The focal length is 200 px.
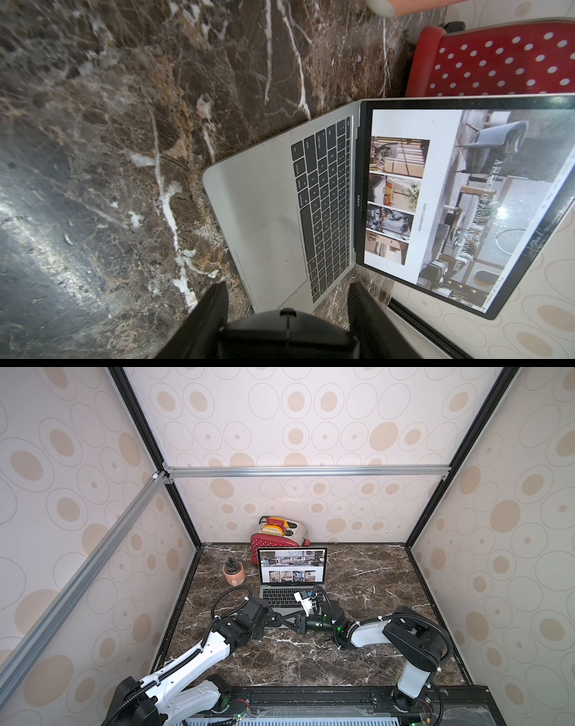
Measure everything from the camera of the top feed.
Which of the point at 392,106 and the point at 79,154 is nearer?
the point at 79,154

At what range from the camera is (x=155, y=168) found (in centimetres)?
14.4

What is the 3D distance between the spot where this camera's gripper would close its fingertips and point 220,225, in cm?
10.4

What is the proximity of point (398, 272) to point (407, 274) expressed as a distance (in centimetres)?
1.4

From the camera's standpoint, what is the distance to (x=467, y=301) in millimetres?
301

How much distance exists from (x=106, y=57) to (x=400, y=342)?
182 millimetres

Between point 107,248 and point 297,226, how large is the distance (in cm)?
18.0

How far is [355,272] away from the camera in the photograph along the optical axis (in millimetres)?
452

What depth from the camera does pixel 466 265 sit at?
277 millimetres

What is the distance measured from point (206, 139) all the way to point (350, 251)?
0.324 meters

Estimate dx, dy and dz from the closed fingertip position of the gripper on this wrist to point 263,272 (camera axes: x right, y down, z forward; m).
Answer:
(-0.026, 0.053, 0.143)

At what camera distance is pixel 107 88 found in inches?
4.58

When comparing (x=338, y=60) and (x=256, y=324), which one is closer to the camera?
(x=256, y=324)

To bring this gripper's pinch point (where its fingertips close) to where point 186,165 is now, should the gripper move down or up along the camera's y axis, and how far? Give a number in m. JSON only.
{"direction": "up", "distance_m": 0.060}

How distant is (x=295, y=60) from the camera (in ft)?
0.620

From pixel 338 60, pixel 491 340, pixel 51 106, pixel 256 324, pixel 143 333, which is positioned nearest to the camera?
pixel 256 324

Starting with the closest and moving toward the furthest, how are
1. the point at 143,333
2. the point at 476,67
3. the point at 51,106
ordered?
the point at 51,106
the point at 143,333
the point at 476,67

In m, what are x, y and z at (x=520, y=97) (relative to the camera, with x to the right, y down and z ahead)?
(0.209, -0.068, 0.179)

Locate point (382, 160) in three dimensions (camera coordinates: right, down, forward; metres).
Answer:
(0.134, -0.025, 0.277)

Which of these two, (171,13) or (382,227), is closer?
(171,13)

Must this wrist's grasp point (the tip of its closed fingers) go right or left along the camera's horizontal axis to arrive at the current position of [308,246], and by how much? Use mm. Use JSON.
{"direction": "right", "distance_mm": 31}

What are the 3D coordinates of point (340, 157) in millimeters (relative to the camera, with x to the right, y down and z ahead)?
(73, -27, 269)

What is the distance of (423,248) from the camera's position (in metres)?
0.303

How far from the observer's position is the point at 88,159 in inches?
4.73

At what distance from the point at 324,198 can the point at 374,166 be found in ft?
0.280

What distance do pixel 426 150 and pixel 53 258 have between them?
0.342 m

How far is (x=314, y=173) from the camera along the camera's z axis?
244 millimetres
